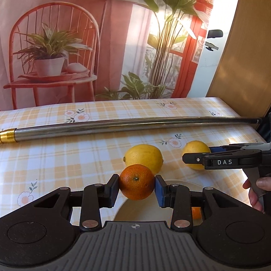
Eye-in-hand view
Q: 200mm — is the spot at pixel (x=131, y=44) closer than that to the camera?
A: No
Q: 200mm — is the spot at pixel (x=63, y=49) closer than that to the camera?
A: No
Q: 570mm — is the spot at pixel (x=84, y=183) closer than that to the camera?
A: Yes
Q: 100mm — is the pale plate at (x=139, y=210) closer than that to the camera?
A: No
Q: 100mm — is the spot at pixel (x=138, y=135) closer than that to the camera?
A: No
